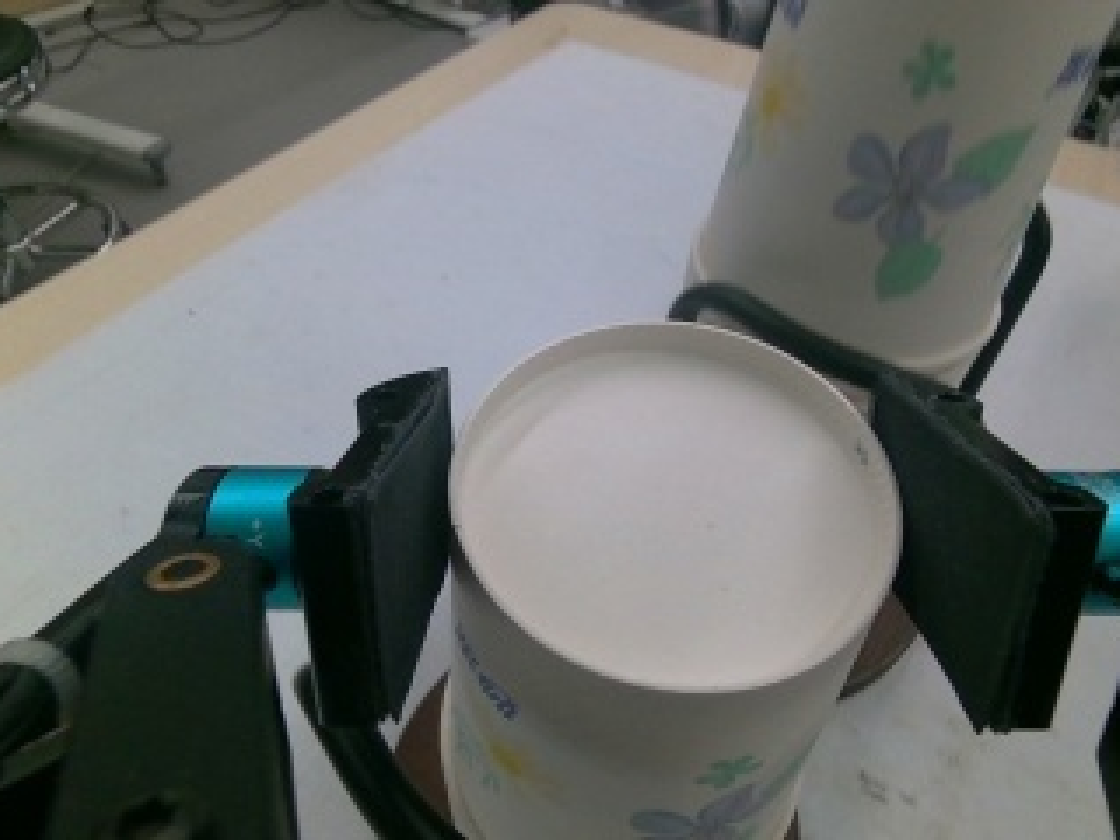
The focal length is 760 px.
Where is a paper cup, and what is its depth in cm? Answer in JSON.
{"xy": [915, 103], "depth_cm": 12.6}
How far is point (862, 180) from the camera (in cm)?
13.6
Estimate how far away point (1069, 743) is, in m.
0.223
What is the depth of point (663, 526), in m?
0.088
